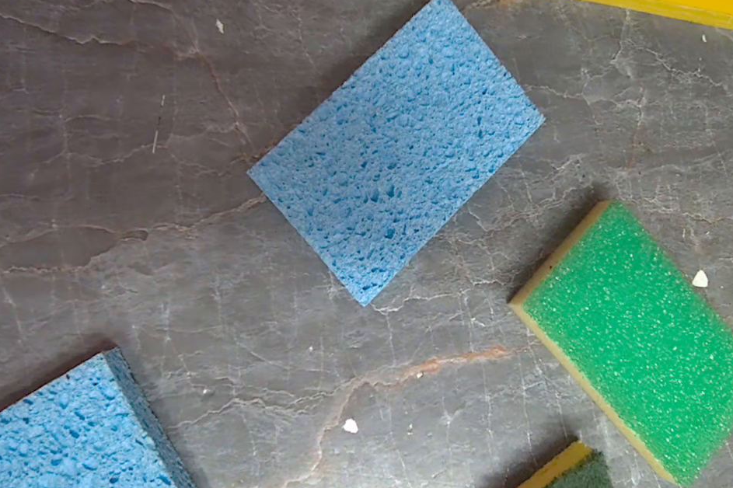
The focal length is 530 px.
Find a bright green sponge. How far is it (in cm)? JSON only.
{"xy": [612, 307], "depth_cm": 24.4}
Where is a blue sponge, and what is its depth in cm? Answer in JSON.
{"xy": [394, 151], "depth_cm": 23.8}
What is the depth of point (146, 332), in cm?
22.9
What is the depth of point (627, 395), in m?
0.24
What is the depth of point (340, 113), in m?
0.23
